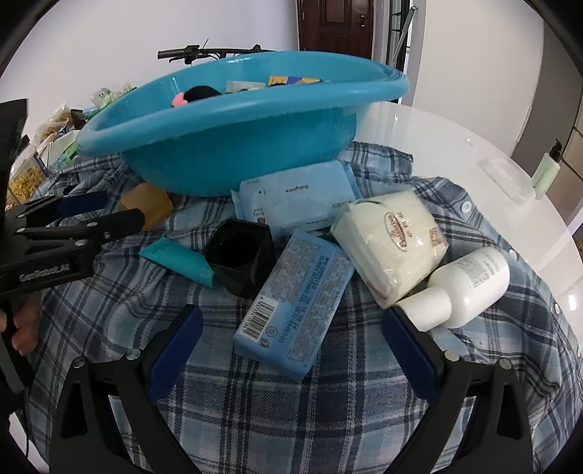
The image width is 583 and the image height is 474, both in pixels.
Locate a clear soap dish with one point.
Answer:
(507, 179)

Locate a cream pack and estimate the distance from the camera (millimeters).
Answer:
(394, 237), 118 millimeters

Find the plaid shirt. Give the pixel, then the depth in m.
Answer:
[255,408], 0.095 m

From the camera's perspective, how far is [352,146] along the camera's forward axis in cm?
23.0

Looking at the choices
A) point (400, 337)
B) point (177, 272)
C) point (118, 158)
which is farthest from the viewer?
point (118, 158)

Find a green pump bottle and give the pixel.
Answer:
[547, 168]

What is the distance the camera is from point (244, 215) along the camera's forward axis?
0.140m

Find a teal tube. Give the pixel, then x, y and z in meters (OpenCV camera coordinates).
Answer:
[179, 259], at (-0.076, 0.011, 0.140)

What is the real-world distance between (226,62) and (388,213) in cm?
35.8

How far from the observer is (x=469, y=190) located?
196mm

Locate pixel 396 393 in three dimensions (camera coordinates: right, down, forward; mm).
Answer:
(57, 80, 90)

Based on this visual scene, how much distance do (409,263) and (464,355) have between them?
0.070 m

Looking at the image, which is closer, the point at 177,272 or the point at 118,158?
the point at 177,272

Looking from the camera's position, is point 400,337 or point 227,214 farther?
point 227,214

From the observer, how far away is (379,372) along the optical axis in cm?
9.7

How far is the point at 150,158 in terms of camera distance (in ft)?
0.387

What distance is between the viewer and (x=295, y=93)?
0.083 meters

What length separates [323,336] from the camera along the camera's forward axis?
0.101 metres

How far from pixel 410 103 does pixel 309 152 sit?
58.63 inches

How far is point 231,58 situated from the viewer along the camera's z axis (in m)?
0.270

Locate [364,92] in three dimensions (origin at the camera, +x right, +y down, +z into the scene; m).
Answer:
(0.038, -0.078, 0.092)

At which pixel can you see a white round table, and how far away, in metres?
[456, 139], 0.270 metres

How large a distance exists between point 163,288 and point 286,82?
1.038 ft
